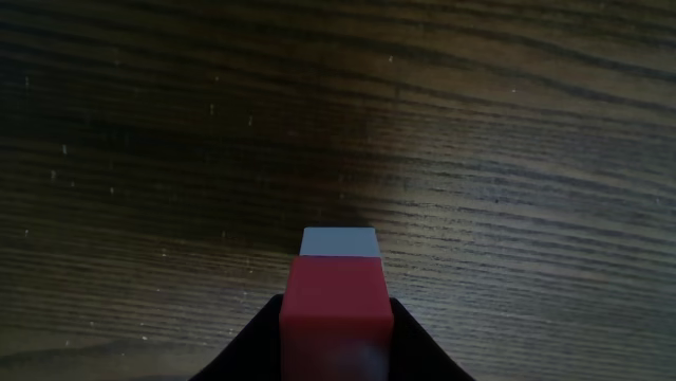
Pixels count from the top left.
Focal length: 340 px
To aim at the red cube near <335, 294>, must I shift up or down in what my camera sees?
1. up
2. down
1
